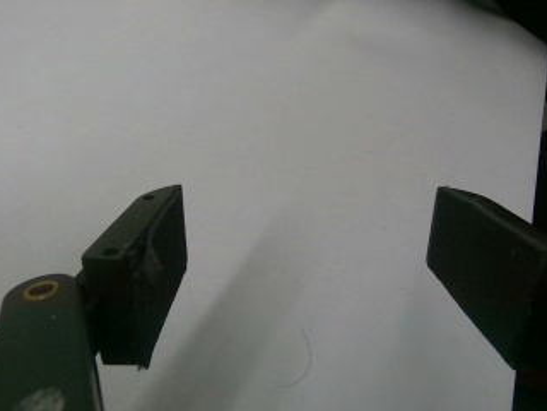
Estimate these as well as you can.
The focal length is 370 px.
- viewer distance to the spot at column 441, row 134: 22.5cm
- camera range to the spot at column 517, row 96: 26.5cm
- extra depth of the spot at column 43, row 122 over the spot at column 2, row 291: 4.8cm
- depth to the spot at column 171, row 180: 17.0cm
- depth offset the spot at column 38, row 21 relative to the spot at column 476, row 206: 13.4cm
